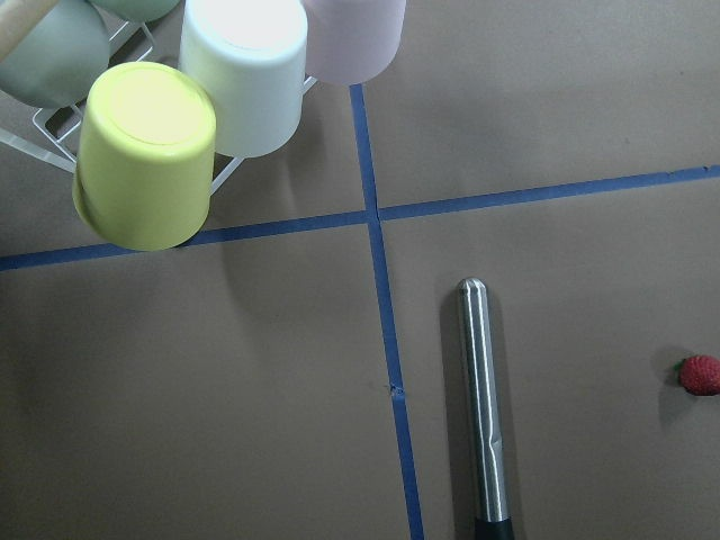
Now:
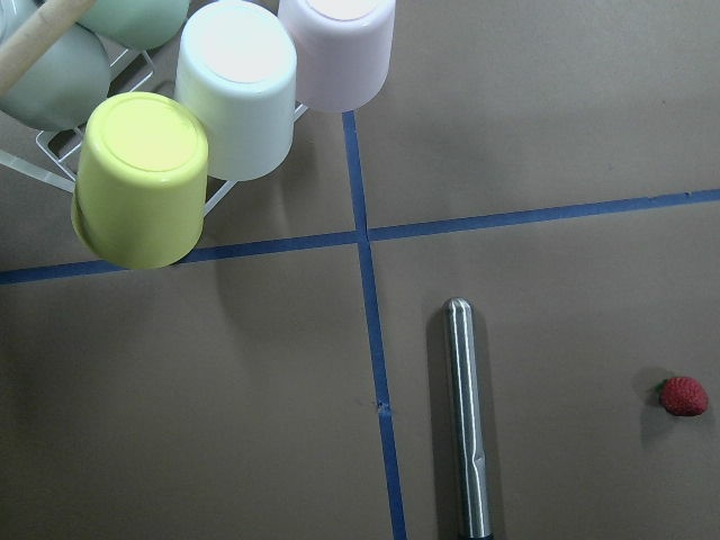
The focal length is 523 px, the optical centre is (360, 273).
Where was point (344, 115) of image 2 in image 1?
[352, 89]
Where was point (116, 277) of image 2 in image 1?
[119, 261]
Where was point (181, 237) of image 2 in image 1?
[188, 216]
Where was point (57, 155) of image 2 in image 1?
[56, 136]
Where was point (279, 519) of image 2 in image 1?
[292, 505]
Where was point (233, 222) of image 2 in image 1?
[239, 202]
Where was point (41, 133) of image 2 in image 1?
[38, 111]
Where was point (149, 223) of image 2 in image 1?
[155, 200]
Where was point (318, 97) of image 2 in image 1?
[327, 68]
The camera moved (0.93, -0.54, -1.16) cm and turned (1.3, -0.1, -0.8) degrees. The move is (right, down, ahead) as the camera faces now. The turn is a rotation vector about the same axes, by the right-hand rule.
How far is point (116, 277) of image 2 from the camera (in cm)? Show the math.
Match in image 1: (119, 261)
Lens distortion: small
With the camera's turn undone = (119, 261) rotated by (-1.3, 0.1, 0.8) degrees = (120, 270)
Shift in y = 270 - 277 = -7 px, too small to triangulate
Depth by eye ≈ 39.9 cm
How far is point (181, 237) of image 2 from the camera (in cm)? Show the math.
Match in image 1: (188, 216)
Lens distortion: small
With the camera's turn undone = (188, 216) rotated by (-1.3, 0.1, 0.8) degrees = (190, 226)
Shift in y = 226 - 237 = -11 px
Pixels from centre = 226 - 273 = -47 px
Depth = (focal length * move down - pixels from centre * move ahead) / shift = (523 * (-0.54) - (-47) * (-1.16)) / (-11) = (-282.42 - 54.52) / (-11) = -336.94 / (-11) = 30.6 cm
